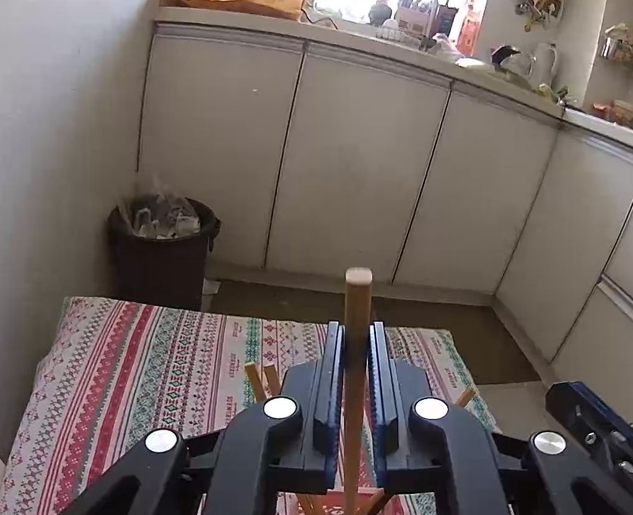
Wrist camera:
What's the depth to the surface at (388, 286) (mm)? 1207 mm
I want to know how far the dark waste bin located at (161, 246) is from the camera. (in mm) 766 mm
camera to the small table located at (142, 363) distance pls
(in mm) 438 mm
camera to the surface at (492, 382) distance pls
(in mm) 973 mm
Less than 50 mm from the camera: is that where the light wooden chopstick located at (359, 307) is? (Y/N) N
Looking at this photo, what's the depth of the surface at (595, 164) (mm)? 814 mm
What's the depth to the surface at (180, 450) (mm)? 68 mm
